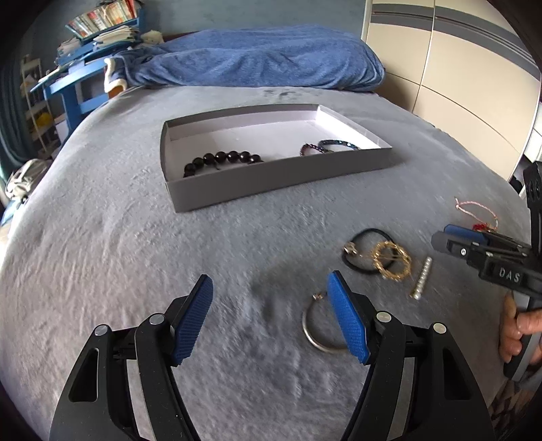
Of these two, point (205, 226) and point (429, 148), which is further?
point (429, 148)

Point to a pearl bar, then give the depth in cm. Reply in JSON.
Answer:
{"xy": [422, 278], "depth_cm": 14.2}

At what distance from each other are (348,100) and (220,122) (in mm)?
585

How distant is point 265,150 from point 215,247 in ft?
0.55

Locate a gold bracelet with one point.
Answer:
(393,260)

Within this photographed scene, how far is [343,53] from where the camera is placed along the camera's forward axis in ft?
2.37

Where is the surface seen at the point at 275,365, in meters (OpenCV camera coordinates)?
(0.002, 0.082, 0.102)

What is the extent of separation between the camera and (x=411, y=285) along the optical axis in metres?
0.14

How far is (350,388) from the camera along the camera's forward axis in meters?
0.09

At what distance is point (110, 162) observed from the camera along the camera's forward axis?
0.24 m

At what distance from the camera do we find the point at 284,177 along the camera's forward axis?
0.671 feet

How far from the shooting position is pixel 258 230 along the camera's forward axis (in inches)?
6.88

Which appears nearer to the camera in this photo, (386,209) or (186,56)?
(386,209)

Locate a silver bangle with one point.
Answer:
(317, 331)

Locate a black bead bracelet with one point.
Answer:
(222,161)

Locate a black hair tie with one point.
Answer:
(364,249)

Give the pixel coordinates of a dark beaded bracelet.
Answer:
(330, 146)

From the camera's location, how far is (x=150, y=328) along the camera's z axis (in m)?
0.06

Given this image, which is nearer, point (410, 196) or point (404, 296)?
point (404, 296)

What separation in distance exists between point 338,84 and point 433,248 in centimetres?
94.2

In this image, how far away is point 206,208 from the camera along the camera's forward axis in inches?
7.43

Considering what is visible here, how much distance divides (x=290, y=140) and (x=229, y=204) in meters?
0.17

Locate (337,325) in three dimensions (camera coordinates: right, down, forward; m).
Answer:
(0.044, 0.066, 0.122)
